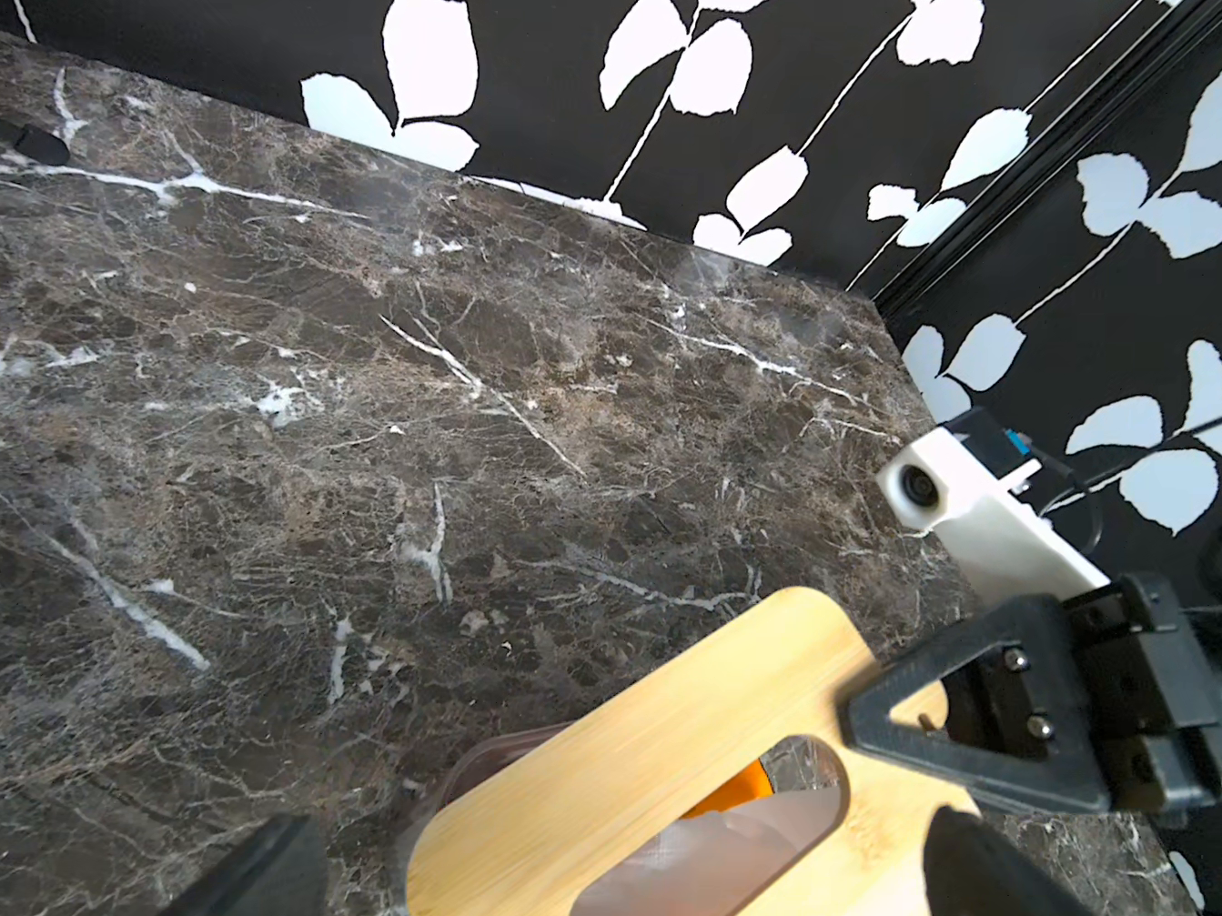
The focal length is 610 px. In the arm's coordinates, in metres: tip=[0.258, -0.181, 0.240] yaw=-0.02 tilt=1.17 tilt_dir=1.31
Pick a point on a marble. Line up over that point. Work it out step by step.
Marble: at (308, 454)
Going straight down, the gripper lands at: (435, 902)
Gap right in the image ≈ -0.078 m
Gap up in the image ≈ 0.203 m
Image right, in the arm's axes = (cos(yaw), sin(yaw)) = (cos(-0.02), sin(-0.02)) = (1.000, -0.020)
Image up, in the arm's axes = (-sin(yaw), cos(yaw)) = (0.020, 1.000)
Move = gap right × image right + gap up × image up = -0.078 × (1.000, -0.020) + 0.203 × (0.020, 1.000) = (-0.074, 0.205) m
Goal = tip + move = (0.258, -0.181) + (-0.074, 0.205) = (0.184, 0.024) m
Length of the move = √((-0.074)² + 0.205²) = 0.218 m
Lined up before the move (within 0.02 m)? 0.218 ≥ 0.02, so no
